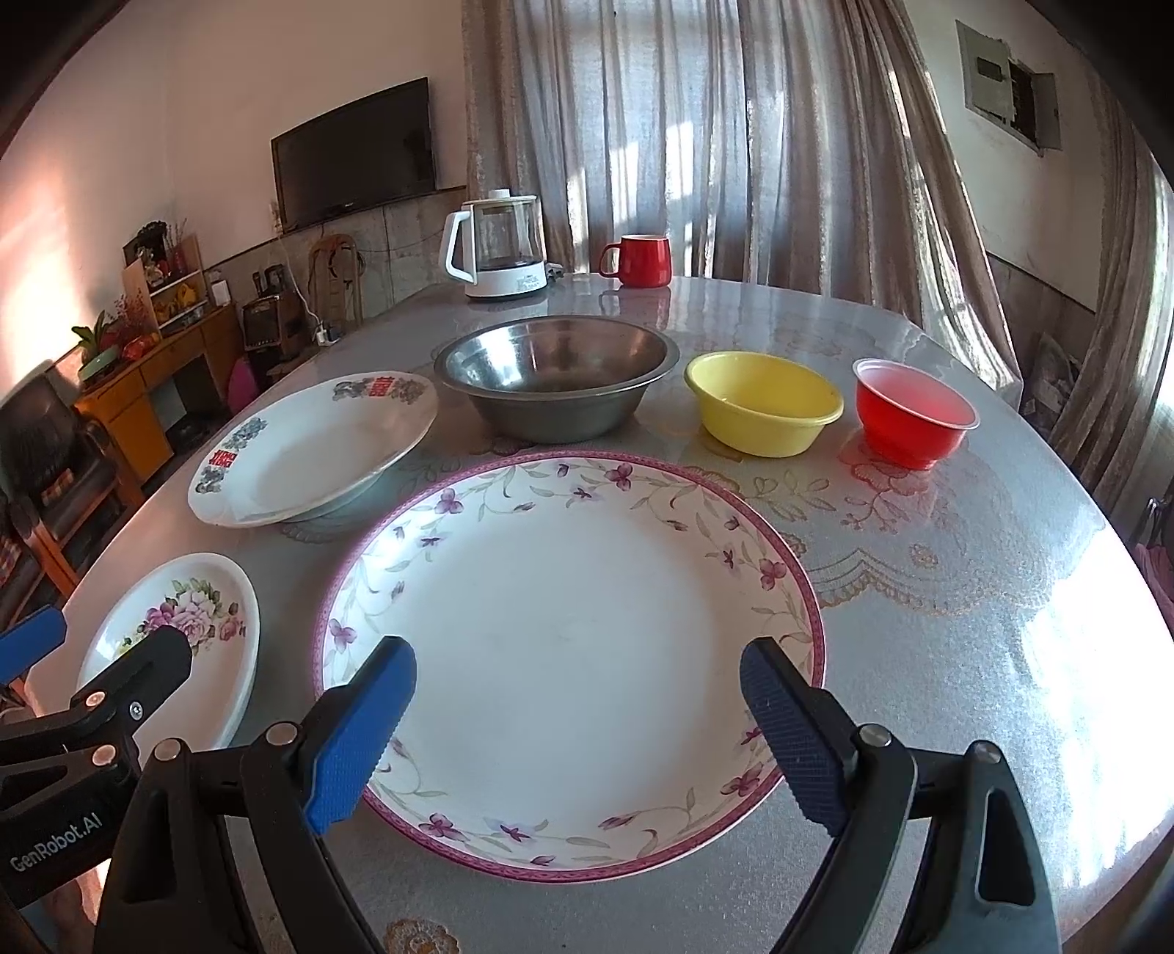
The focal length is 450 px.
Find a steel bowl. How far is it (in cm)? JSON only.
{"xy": [560, 379], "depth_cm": 37.5}
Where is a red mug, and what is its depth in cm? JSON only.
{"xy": [646, 263], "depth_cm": 65.6}
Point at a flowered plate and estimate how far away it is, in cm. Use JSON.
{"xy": [577, 607], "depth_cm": 20.3}
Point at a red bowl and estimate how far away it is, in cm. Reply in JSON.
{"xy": [915, 419], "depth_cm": 24.3}
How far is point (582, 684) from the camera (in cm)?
17.1
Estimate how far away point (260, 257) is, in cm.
182.2
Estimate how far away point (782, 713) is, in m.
0.08
